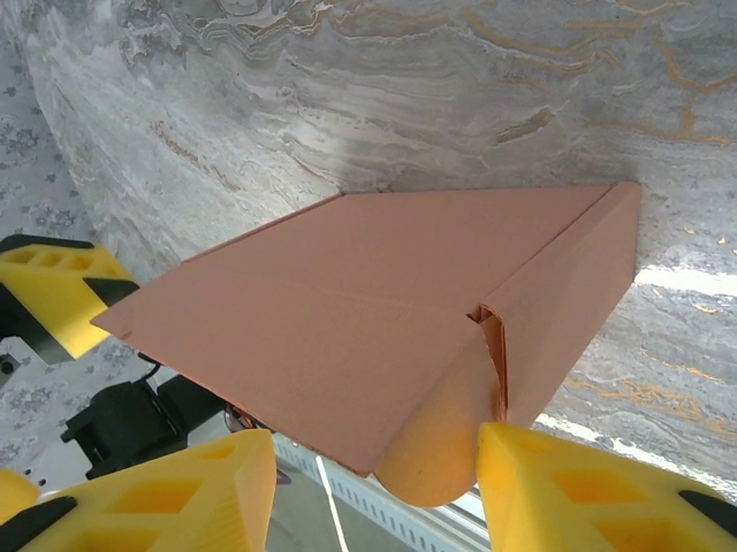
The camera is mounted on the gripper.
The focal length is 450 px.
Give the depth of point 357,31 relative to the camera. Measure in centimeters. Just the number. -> 20.5
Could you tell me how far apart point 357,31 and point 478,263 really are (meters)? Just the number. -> 0.140
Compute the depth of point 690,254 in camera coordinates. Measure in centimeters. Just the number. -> 15.3
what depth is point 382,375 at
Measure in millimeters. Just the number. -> 93
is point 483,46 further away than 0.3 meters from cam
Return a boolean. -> False
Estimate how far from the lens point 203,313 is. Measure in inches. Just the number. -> 5.7
